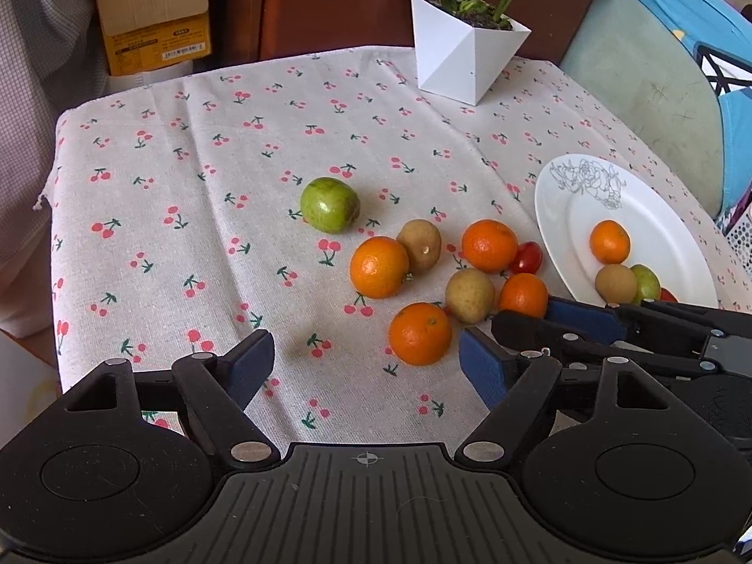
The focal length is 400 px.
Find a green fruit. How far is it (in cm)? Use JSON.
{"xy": [330, 205], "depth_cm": 20.4}
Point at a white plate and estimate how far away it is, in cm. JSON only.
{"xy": [581, 191], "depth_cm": 29.4}
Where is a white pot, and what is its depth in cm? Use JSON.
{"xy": [460, 59], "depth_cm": 30.6}
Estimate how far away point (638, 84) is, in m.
0.422
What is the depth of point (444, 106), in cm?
33.9
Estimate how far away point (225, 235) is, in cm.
20.5
